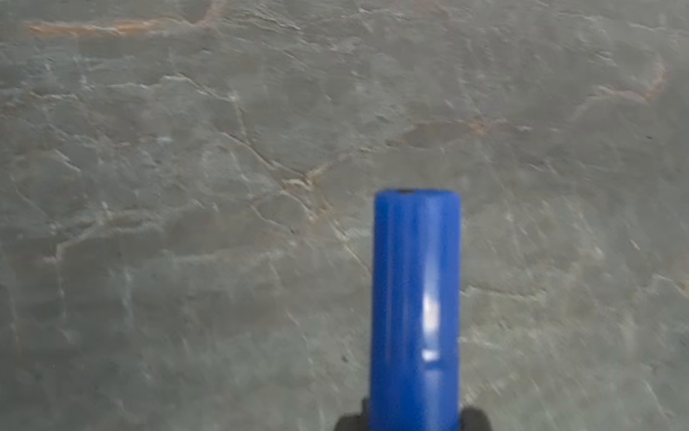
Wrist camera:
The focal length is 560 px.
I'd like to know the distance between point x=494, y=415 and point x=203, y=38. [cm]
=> 22.0 centimetres.
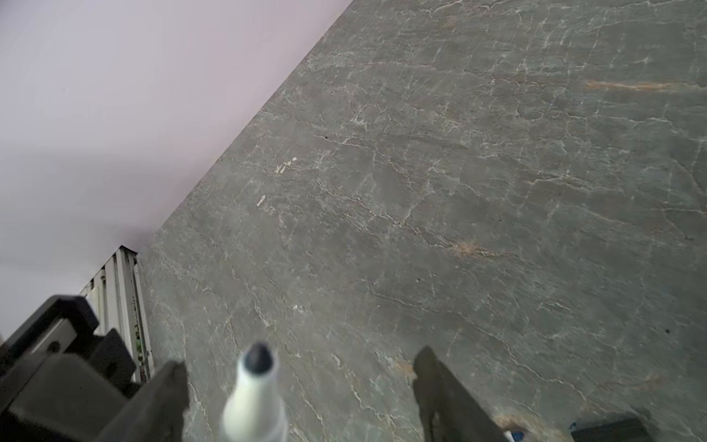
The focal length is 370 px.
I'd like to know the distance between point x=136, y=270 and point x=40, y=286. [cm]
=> 16.9 centimetres.
